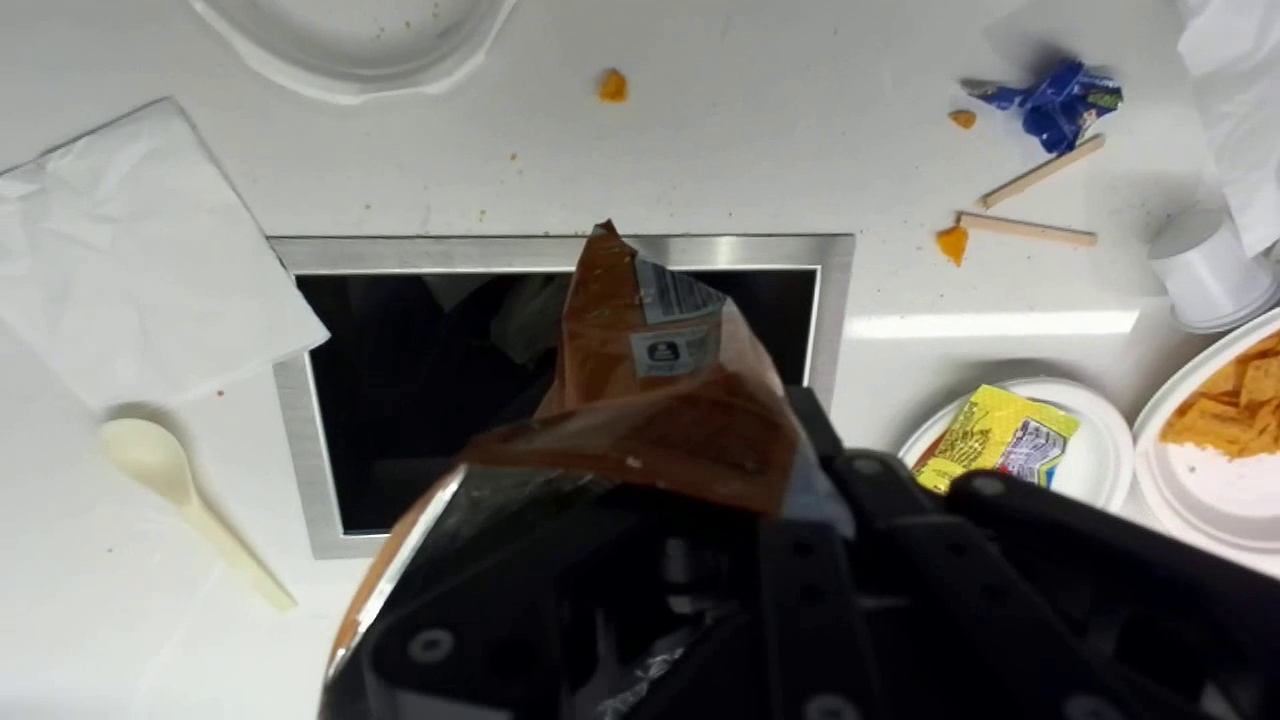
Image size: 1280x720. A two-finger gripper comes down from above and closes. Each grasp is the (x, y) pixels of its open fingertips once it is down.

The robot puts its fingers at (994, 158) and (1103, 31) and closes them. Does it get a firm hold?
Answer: Yes

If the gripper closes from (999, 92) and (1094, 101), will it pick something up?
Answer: No

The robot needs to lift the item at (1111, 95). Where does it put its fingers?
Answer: [[1004, 150], [1094, 41]]

